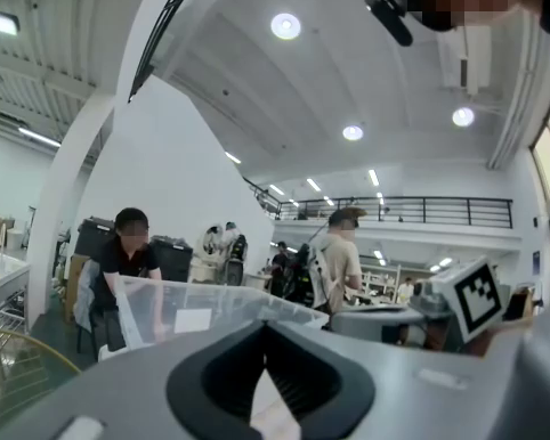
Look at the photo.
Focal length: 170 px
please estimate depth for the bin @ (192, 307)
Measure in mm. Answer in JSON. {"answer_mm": 559}
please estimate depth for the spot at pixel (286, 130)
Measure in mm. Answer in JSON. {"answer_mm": 6384}
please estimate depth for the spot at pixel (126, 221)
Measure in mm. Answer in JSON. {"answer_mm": 822}
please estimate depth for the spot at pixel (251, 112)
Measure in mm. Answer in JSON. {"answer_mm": 5874}
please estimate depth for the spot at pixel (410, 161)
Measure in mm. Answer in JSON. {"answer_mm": 5316}
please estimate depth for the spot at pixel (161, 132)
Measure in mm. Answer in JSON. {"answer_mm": 2407}
